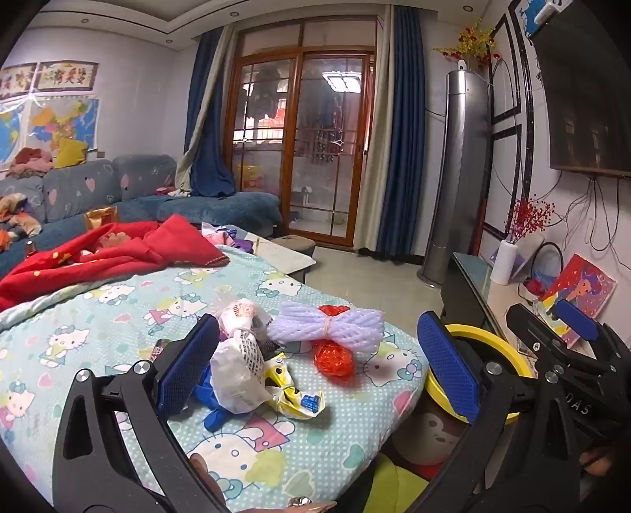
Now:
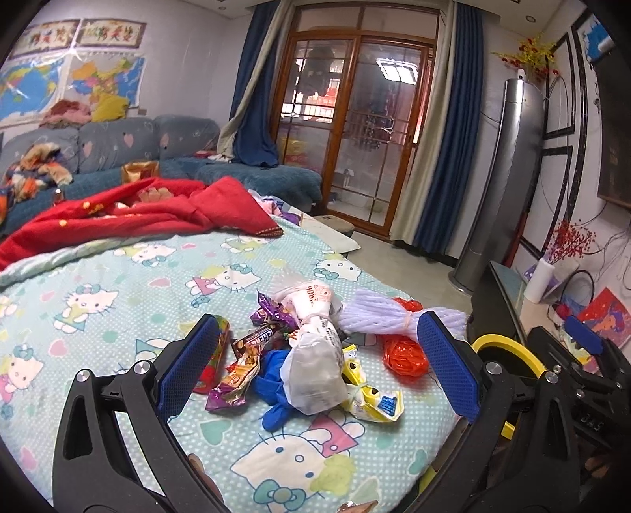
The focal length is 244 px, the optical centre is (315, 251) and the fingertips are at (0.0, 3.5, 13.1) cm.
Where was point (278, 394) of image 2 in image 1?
[211, 398]
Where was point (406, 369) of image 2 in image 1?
[330, 370]
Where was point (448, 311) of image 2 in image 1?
[364, 312]
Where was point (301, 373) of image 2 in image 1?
[219, 377]
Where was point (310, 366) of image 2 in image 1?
[223, 369]
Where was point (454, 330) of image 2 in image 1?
[372, 329]
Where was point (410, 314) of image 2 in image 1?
[329, 318]
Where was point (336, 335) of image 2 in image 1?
[253, 344]
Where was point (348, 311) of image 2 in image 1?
[274, 323]
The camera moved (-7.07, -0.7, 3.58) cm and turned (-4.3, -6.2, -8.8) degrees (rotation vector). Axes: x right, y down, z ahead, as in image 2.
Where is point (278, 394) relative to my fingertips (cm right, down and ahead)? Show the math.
Same point in image 1: (211, 398)
Lens distortion: too large to triangulate
Estimated depth ≈ 18.5 cm
Right of the camera ≈ -3.2 cm
Down from the camera ≈ 12.5 cm
From the fingertips = (right, down, depth) - fingertips = (-3.2, 12.5, 18.5) - (0.0, 3.5, 13.1) = (-3.2, 9.0, 5.4) cm
Is that point where the fingertips would close? no
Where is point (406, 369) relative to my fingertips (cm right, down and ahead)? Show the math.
Same point in image 1: (330, 370)
Lens distortion: too large to triangulate
Estimated depth ≈ 22.2 cm
Right of the camera ≈ 9.7 cm
Down from the camera ≈ 12.5 cm
From the fingertips = (right, down, depth) - fingertips = (9.7, 12.5, 22.2) - (0.0, 3.5, 13.1) = (9.7, 9.0, 9.1) cm
Is that point where the fingertips would close? no
